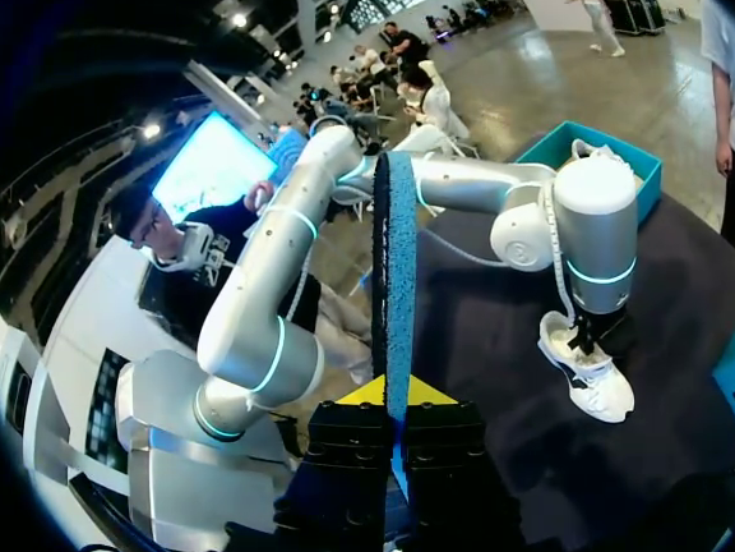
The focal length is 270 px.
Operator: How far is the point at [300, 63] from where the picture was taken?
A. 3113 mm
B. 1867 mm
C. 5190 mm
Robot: C.
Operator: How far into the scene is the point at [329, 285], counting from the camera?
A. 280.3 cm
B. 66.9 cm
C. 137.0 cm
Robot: A.
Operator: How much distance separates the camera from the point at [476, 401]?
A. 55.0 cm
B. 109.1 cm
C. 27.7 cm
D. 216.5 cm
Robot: A.
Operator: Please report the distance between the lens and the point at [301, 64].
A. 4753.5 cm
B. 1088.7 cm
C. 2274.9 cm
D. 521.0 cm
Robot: D.
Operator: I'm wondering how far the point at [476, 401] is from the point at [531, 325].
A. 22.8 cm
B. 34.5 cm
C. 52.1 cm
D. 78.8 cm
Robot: A.
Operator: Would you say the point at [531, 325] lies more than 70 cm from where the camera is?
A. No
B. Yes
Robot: A.
